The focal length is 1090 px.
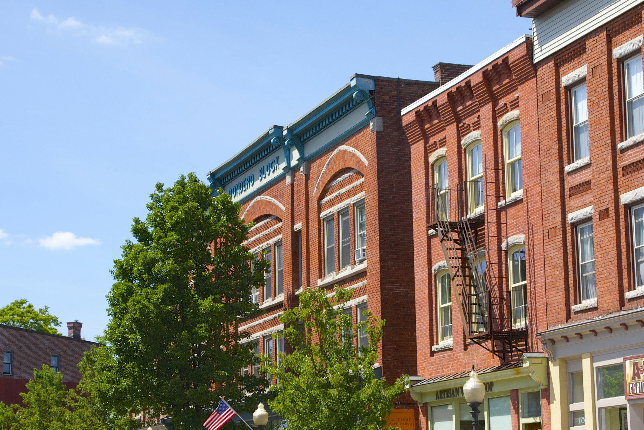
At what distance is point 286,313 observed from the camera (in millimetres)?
29483

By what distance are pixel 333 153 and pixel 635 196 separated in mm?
15824

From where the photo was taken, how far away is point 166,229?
37573 millimetres

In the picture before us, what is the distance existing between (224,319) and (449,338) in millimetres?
9862

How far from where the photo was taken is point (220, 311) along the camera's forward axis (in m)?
36.9

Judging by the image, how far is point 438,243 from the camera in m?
30.7

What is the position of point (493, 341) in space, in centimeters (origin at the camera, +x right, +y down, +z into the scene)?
(431, 318, 2721)

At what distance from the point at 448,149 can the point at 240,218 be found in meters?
13.1

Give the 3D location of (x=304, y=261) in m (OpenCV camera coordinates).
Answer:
(-0.62, 1.64, 39.24)

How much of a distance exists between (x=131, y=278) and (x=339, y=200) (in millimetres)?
7519

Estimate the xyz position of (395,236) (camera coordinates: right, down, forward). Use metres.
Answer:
(2.30, 0.66, 34.14)

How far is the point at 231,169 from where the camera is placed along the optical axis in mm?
45828

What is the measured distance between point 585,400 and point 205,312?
625 inches

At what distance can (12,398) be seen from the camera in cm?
7810

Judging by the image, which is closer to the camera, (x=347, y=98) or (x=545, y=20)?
(x=545, y=20)

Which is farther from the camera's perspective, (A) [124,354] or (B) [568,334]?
(A) [124,354]

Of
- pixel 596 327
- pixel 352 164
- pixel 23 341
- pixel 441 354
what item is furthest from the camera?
pixel 23 341

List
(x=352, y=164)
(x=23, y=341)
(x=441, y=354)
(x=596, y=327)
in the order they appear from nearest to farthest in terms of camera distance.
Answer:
1. (x=596, y=327)
2. (x=441, y=354)
3. (x=352, y=164)
4. (x=23, y=341)

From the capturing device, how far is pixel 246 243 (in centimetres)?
4516

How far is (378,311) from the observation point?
111 feet

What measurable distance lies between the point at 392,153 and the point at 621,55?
1177 cm

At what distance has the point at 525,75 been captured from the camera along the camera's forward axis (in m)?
27.2

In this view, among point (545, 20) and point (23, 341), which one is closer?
point (545, 20)
